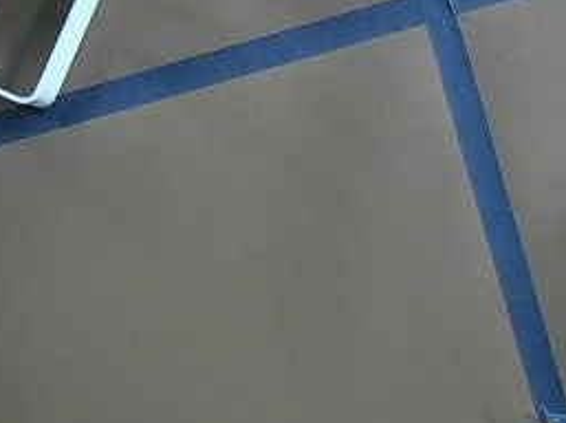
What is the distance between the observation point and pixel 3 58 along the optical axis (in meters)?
0.323

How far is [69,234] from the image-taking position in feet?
1.056

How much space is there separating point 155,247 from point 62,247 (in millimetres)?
28

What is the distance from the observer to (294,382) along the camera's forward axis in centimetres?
31.3

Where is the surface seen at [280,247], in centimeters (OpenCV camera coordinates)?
(-0.1, 1.1, 31.5)

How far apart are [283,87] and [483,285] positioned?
8.6cm

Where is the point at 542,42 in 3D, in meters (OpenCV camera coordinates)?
(0.079, -0.051, 0.307)

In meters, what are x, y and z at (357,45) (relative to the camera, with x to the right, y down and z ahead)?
(0.023, -0.051, 0.313)

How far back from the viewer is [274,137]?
1.036ft

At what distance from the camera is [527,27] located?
1.009ft

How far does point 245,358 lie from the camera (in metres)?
0.315

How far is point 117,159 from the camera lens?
321 mm

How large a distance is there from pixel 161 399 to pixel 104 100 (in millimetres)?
93

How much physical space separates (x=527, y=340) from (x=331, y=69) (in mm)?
102

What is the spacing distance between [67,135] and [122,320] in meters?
0.059

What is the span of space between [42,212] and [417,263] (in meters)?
0.115

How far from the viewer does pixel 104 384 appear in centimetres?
32.0

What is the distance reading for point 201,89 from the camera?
1.045 feet
